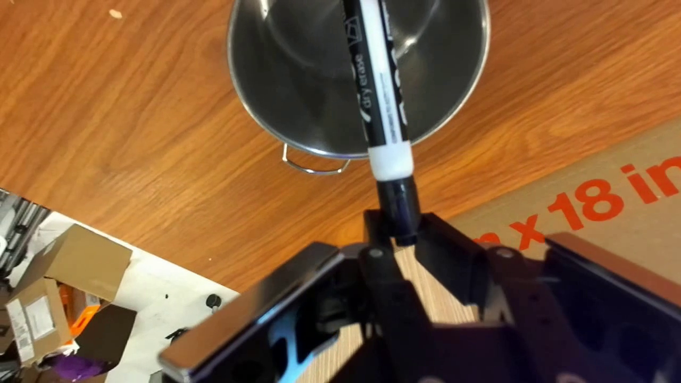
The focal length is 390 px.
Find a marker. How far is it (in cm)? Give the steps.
Pixel: (378, 90)
Opposite edges: (364, 124), (405, 117)
Size in pixels = √((405 - 364)² + (124 - 117)²) = 42 px
Physical size ≈ 1.6 cm
Distance from the camera = focal length · physical size / size in pixels = 390 · 1.6 / 42 = 14.9 cm
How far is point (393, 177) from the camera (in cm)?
15.1
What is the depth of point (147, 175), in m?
0.29
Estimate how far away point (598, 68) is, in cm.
22.6
